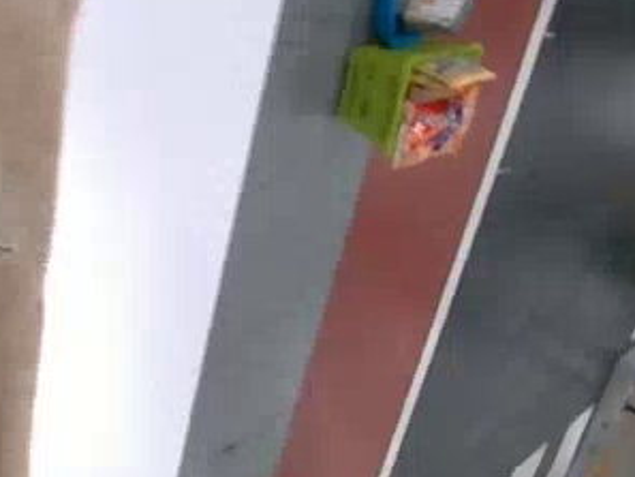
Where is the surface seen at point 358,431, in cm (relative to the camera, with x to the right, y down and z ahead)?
(14.0, 70.0, 316.5)

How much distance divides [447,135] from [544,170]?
64.09 inches

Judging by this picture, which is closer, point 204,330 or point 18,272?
point 18,272

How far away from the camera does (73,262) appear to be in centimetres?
48.1

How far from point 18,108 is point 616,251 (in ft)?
16.79

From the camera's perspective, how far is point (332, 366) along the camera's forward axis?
2.76 m

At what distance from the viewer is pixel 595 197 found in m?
4.35

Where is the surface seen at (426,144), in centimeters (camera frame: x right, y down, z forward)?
(25.7, -22.8, 206.0)

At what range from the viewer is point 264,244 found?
2.14 m

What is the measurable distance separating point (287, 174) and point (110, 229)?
1599mm

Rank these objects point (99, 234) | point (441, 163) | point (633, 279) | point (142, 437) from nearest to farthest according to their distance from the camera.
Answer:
point (99, 234), point (142, 437), point (441, 163), point (633, 279)

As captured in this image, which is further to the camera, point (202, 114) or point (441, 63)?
point (441, 63)

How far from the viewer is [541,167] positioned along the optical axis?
11.676ft

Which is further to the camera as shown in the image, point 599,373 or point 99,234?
point 599,373

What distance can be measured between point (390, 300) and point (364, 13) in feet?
3.73

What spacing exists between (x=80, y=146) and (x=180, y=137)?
77 millimetres

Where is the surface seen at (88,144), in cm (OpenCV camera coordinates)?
(-12.6, -5.2, 45.1)

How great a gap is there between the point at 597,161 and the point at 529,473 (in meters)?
2.46

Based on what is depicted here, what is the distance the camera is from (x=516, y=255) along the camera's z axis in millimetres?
3738

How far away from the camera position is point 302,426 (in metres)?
2.78

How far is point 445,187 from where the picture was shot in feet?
9.47

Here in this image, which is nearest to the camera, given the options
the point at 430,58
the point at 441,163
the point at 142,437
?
the point at 142,437

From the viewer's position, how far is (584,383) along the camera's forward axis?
5.96 meters
